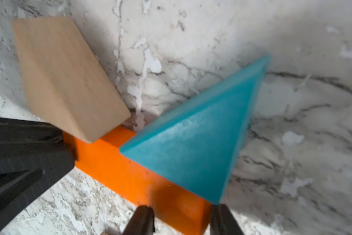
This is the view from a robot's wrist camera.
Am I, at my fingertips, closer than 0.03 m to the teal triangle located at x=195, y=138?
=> No.
